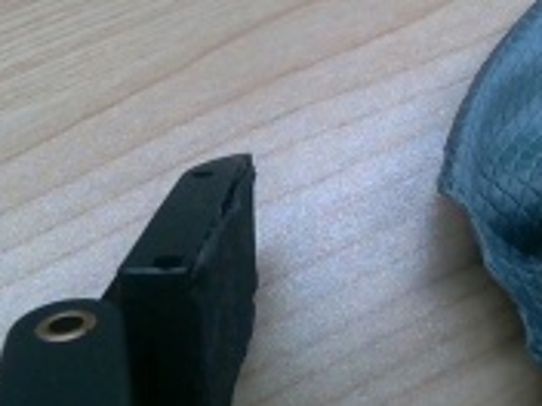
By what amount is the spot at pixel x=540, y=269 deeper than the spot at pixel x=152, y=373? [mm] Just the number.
22
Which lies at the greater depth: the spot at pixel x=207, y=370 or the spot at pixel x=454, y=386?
spot at pixel x=454, y=386
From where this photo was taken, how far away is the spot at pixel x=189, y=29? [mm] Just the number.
138
